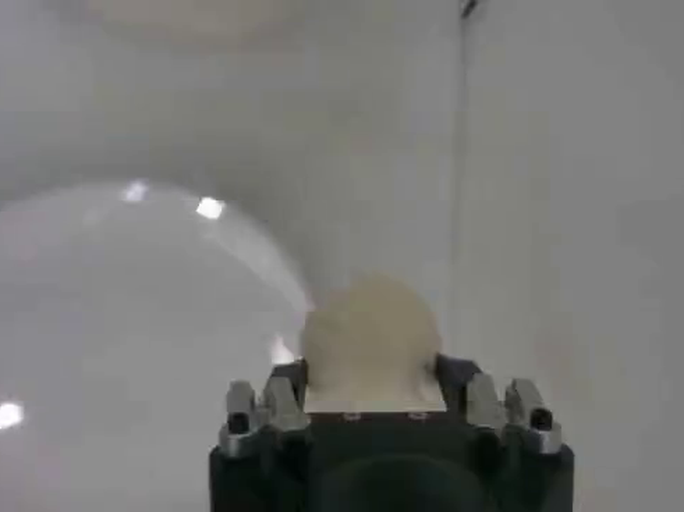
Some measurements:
camera depth of the spot at pixel [433, 27] = 48.4 centimeters
viewer distance to the spot at pixel [192, 244] = 37.6 centimeters
the spot at pixel [149, 372] camera distance = 36.3 centimeters
depth of the spot at pixel [68, 117] = 34.5 centimeters
